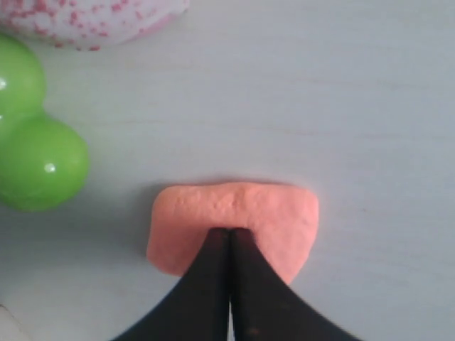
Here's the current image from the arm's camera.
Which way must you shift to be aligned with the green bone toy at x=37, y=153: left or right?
left
